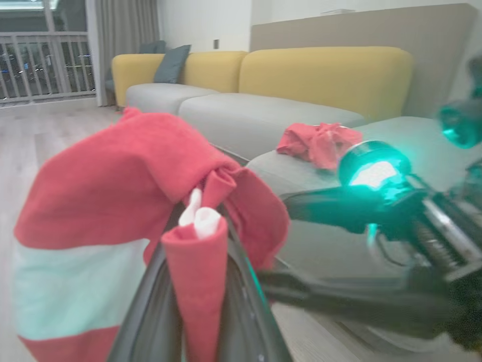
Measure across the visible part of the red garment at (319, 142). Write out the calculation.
Physical span ≈ 11.2 cm
Edges: (311, 163), (327, 124)
Apparent span = √((327 − 311)² + (163 − 124)²) = 42 px
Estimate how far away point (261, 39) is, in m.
2.388
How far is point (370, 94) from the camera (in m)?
1.356
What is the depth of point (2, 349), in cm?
58.1
